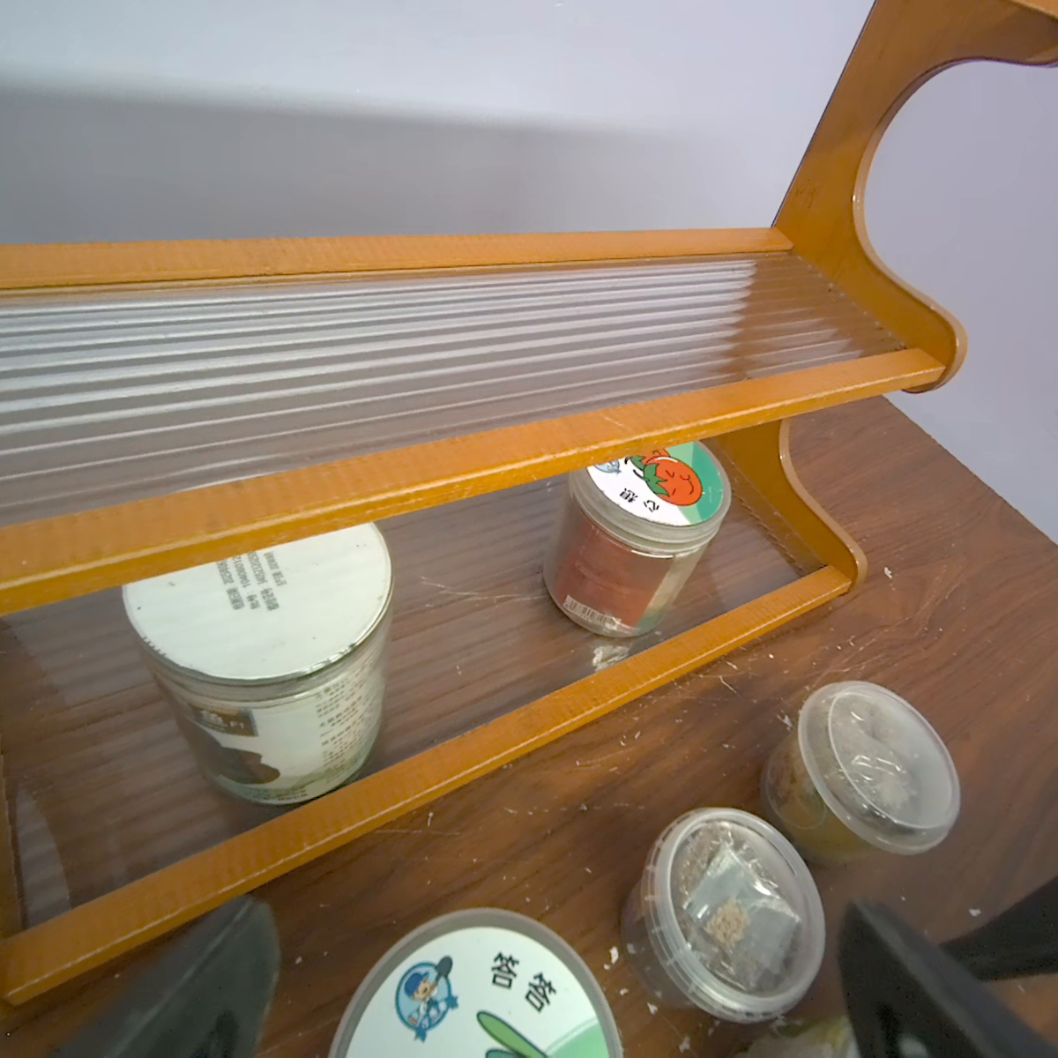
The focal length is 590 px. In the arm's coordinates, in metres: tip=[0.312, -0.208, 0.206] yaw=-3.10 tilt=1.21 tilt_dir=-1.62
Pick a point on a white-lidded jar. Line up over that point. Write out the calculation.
White-lidded jar: pixel (259, 661)
Where the gripper would land: (463, 997)
Error right in the image ~ -0.074 m
Error up in the image ~ 0.074 m
Image right, in the arm's axes = (cos(yaw), sin(yaw)) = (cos(-3.10), sin(-3.10)) = (-0.999, -0.042)
Image up, in the arm's axes = (-sin(yaw), cos(yaw)) = (0.042, -0.999)
Move = error right * image right + error up * image up = -0.074 * (-0.999, -0.042) + 0.074 * (0.042, -0.999) = (0.077, -0.071) m
Goal = tip + move = (0.312, -0.208) + (0.077, -0.071) = (0.389, -0.279) m
Distance to move = sqrt(0.077**2 + (-0.071)**2) = 0.105 m
Lined up already (within 0.02 m)? 0.105 >= 0.02, so no
